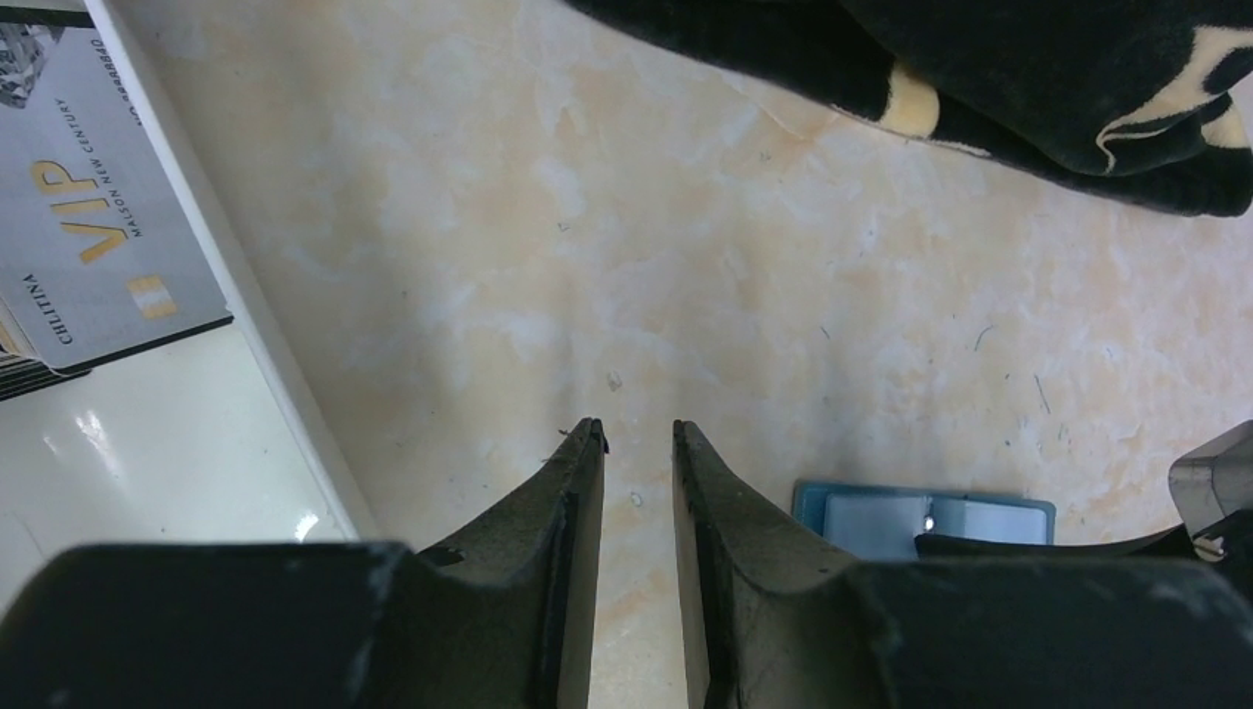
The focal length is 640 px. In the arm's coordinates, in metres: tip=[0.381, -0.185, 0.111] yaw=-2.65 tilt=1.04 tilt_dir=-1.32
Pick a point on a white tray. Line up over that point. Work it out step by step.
White tray: pixel (226, 276)
Spot straight below the gripper: (540, 434)
Offset right in the picture ≈ -0.099 m
Offset up in the picture ≈ 0.045 m
Picture right, in the arm's axes = (cos(yaw), sin(yaw)) = (cos(-2.65), sin(-2.65)) = (-0.882, -0.472)
Picture up, in the arm's axes = (-sin(yaw), cos(yaw)) = (0.472, -0.882)
Move = offset right × picture right + offset up × picture up = -0.099 × (-0.882, -0.472) + 0.045 × (0.472, -0.882) = (0.109, 0.007) m
Goal = tip + move = (0.381, -0.185) + (0.109, 0.007) = (0.490, -0.178) m
Length of the move = √(0.109² + 0.007²) = 0.109 m
Lined up before the move (within 0.02 m)? 0.109 ≥ 0.02, so no
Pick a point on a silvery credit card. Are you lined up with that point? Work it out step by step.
Silvery credit card: pixel (90, 222)
Spot straight below the gripper: (540, 434)
Offset right in the picture ≈ -0.127 m
Offset up in the picture ≈ 0.053 m
Picture right, in the arm's axes = (cos(yaw), sin(yaw)) = (cos(-2.65), sin(-2.65)) = (-0.882, -0.472)
Picture up, in the arm's axes = (-sin(yaw), cos(yaw)) = (0.472, -0.882)
Move = offset right × picture right + offset up × picture up = -0.127 × (-0.882, -0.472) + 0.053 × (0.472, -0.882) = (0.137, 0.013) m
Goal = tip + move = (0.381, -0.185) + (0.137, 0.013) = (0.518, -0.172) m
Length of the move = √(0.137² + 0.013²) = 0.138 m
Lined up (within 0.02 m)? 0.138 ≥ 0.02, so no
